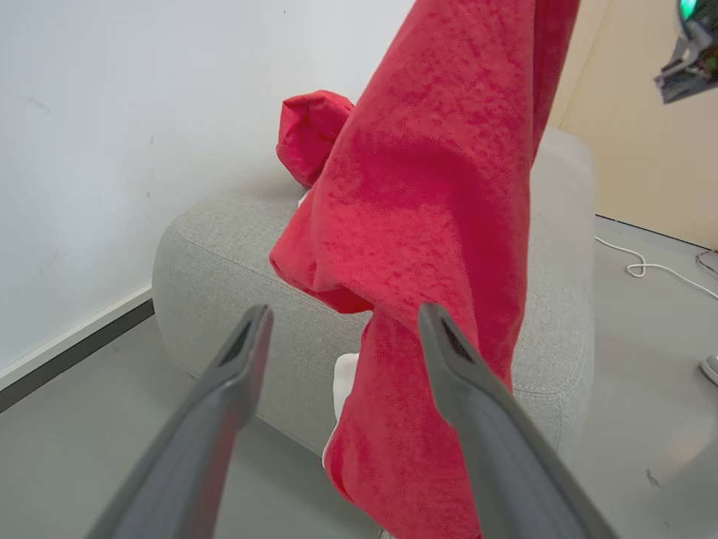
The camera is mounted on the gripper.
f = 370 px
depth at the spot at pixel [29, 421] (centimetres) ... 53.7
closer one (the spot at pixel [270, 54], the spot at pixel [695, 169]) ... spot at pixel [270, 54]
the spot at pixel [29, 421] distance from the spot at pixel [695, 169] (centimetres) ... 201.1
the spot at pixel [119, 348] depth value (centimetres) ... 68.6
